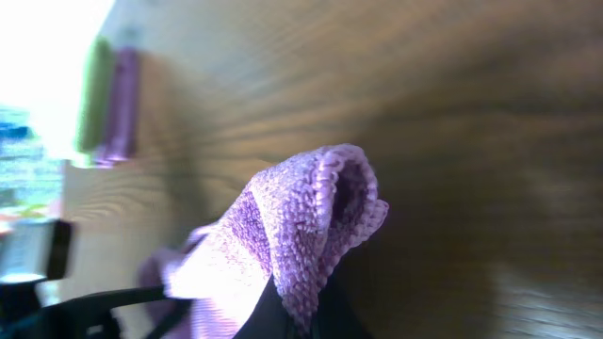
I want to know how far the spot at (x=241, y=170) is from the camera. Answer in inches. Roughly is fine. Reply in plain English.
Looking through the camera, the spot at (x=241, y=170) is about 8 inches away.
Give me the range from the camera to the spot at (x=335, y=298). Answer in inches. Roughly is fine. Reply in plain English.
From the lens, the spot at (x=335, y=298) is about 3 inches away.
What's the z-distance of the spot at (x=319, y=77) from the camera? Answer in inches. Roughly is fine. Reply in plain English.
From the lens, the spot at (x=319, y=77) is about 6 inches away.
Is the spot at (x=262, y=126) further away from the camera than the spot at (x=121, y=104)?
no
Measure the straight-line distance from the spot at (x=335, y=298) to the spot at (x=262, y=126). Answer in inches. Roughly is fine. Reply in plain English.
The spot at (x=335, y=298) and the spot at (x=262, y=126) sit about 6 inches from each other.
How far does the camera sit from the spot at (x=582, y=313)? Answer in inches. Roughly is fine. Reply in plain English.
Looking through the camera, the spot at (x=582, y=313) is about 3 inches away.
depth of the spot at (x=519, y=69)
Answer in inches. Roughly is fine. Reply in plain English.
The camera sees the spot at (x=519, y=69) at a depth of 4 inches.
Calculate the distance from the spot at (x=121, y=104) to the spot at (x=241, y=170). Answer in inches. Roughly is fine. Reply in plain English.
The spot at (x=241, y=170) lies at a distance from the spot at (x=121, y=104) of about 10 inches.
